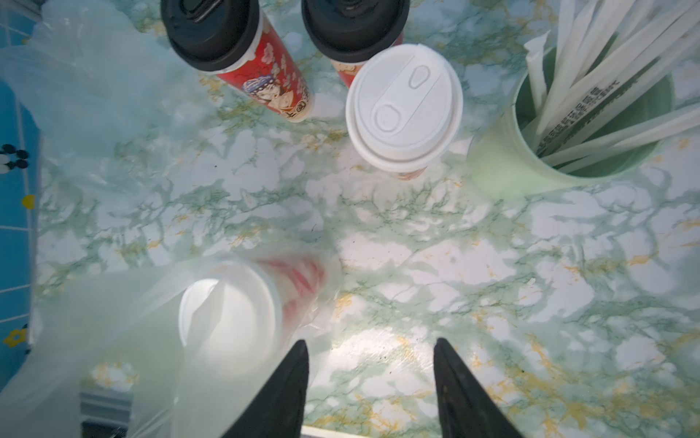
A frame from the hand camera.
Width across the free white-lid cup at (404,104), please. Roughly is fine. 9 centimeters.
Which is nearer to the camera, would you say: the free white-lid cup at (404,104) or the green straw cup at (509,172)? The free white-lid cup.
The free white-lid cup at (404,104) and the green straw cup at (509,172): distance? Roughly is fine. 13 centimeters.
